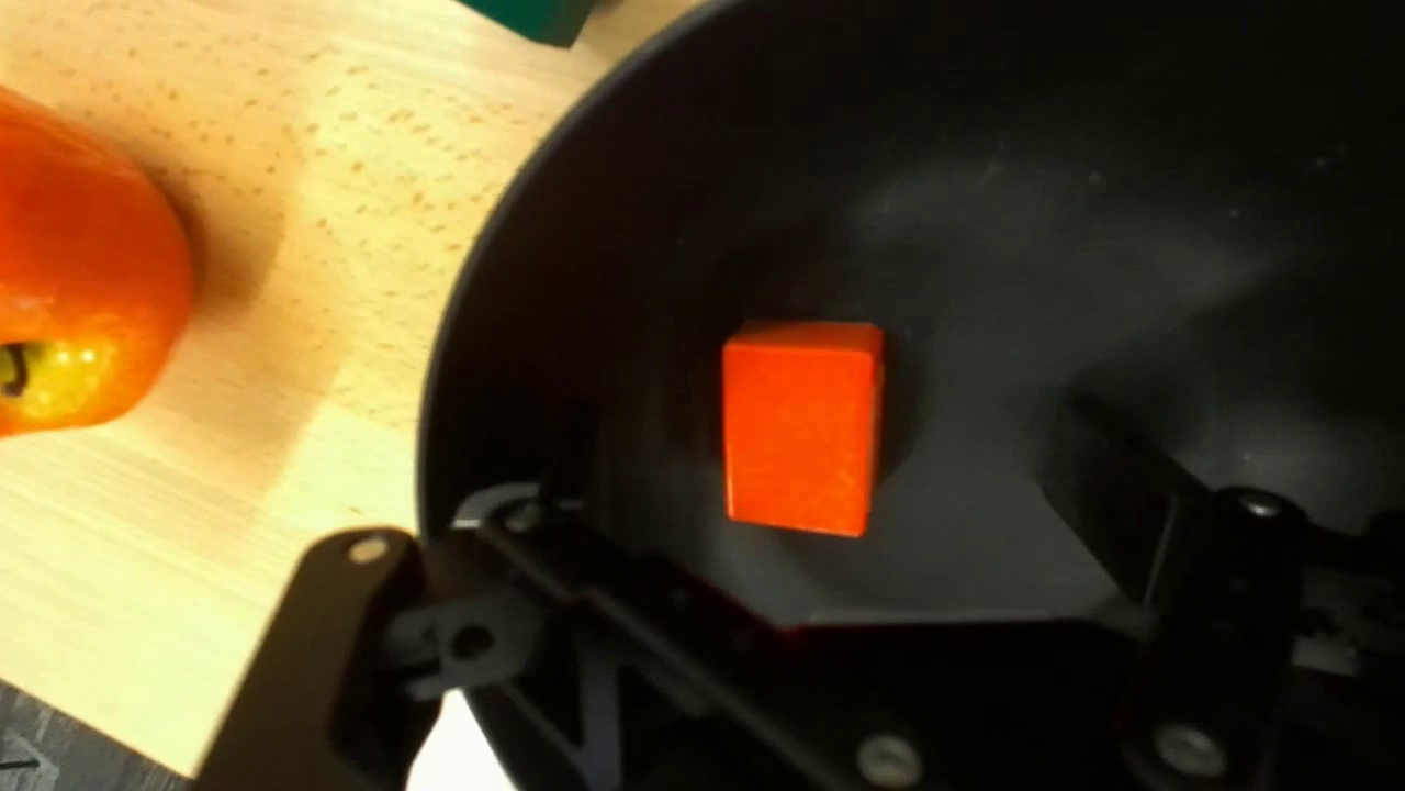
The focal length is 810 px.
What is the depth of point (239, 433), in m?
0.23
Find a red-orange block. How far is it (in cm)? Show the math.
Position in the image: (799, 429)
Edges: (803, 321), (803, 531)
Apparent size = 531 - 321 = 210 px
True size ~ 4.2 cm
Depth = focal length * true size / apparent size = 810 * 4.2 / 210 = 16.2 cm
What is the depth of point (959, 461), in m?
0.17
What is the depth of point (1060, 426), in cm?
15.7
